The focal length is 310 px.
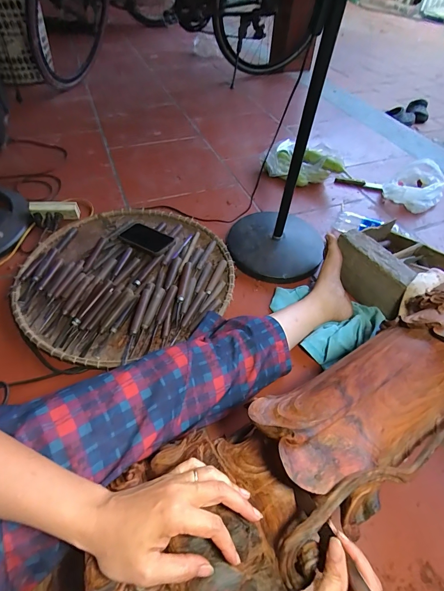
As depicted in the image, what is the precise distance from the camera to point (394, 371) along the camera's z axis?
43.8cm

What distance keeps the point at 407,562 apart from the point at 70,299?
31.09 inches

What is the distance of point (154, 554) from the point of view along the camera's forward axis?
27.2cm

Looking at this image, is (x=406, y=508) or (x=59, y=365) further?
(x=59, y=365)

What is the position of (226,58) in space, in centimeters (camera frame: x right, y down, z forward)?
(3.4, -163.9, 210.0)

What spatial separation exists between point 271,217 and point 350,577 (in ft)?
2.584

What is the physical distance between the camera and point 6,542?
33.0 cm

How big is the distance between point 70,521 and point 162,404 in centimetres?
17.7

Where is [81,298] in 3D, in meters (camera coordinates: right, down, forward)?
(-0.327, 0.008, 0.722)

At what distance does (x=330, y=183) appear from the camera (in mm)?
1119

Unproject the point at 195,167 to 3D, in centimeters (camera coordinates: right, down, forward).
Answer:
(-11.0, -54.6, 130.0)

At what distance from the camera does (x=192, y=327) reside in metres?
0.706

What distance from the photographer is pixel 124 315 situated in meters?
0.704

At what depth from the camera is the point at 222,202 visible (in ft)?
3.446

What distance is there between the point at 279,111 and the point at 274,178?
1166mm

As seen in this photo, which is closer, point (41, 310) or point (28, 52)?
point (41, 310)

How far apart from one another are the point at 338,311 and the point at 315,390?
314mm

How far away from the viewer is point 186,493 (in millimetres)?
299

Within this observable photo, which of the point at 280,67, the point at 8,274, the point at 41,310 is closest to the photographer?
the point at 41,310

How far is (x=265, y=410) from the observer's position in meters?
0.430

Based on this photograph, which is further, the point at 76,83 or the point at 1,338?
the point at 76,83

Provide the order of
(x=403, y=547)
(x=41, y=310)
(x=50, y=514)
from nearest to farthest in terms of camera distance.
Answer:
(x=50, y=514) < (x=403, y=547) < (x=41, y=310)

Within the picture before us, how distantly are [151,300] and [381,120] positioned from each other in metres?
1.501
